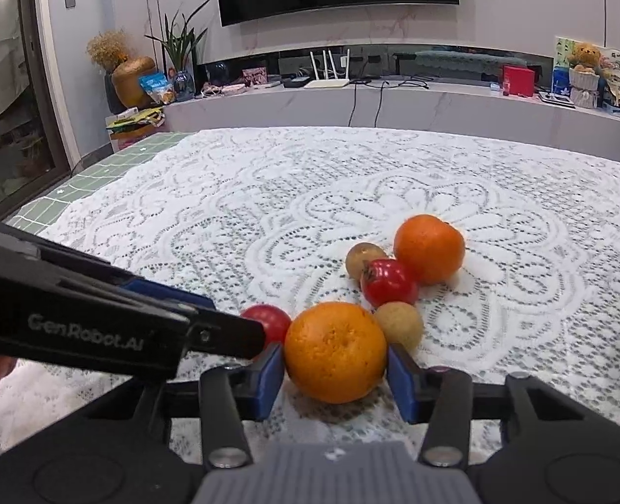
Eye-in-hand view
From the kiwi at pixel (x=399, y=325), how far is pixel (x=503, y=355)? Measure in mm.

Around 61 mm.

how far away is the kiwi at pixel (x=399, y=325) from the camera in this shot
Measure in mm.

Around 171 mm.

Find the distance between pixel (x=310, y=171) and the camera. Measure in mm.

Around 413 mm.

